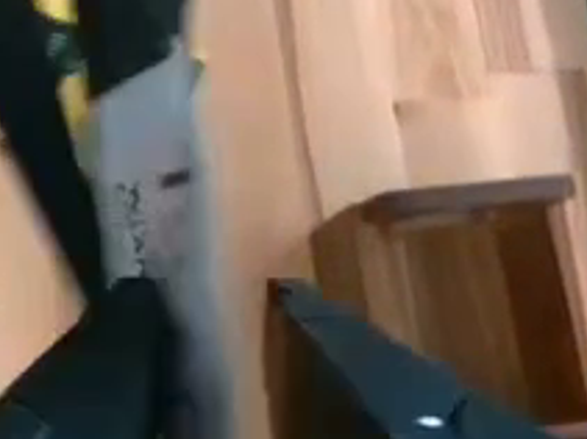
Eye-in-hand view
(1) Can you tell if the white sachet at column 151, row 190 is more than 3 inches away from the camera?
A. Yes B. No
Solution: A. Yes
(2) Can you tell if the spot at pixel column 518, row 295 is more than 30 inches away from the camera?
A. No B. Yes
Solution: A. No
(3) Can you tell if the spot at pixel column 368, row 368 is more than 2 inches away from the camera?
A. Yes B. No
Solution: A. Yes
